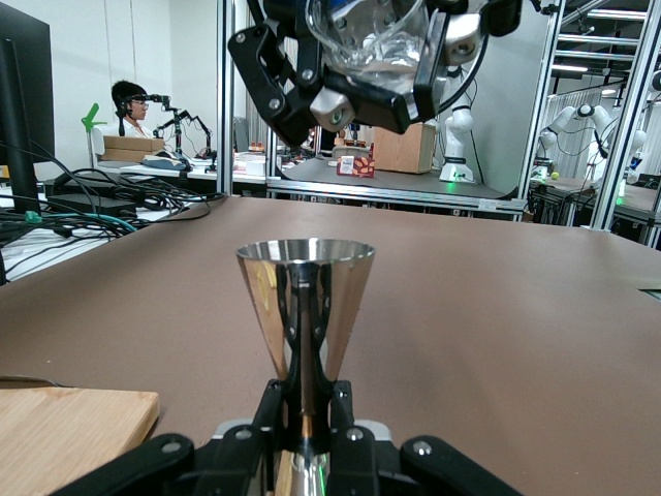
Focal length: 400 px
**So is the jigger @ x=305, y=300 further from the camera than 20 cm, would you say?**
no

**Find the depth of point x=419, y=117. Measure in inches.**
Depth: 10.4 in.

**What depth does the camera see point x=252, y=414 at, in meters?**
It's about 0.306 m away.

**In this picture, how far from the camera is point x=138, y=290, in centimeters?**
Roughly 51.1 cm from the viewpoint.

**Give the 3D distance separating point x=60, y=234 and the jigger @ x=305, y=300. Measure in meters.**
Straight line: 0.790 m.

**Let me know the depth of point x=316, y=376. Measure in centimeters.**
Its depth is about 12.5 cm.

